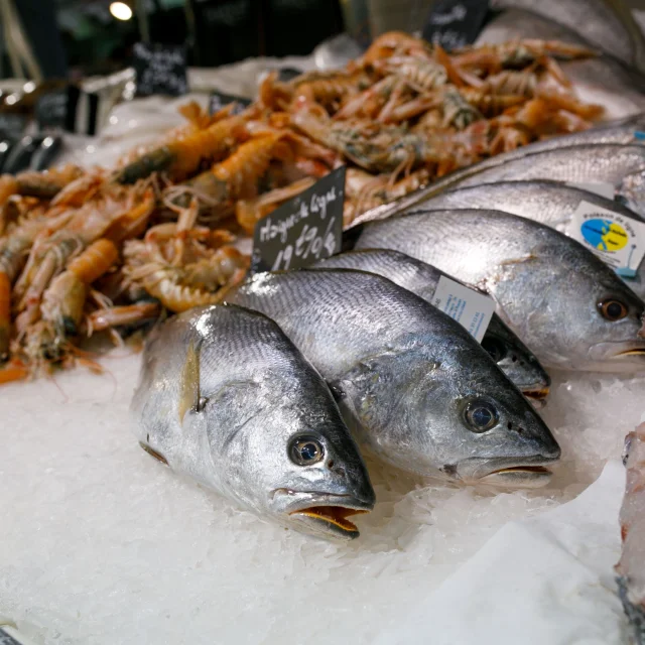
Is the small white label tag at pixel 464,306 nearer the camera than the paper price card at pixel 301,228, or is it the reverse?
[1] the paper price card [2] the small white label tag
2
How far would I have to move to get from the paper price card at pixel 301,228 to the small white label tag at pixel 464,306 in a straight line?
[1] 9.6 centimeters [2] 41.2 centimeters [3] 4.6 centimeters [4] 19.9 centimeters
4
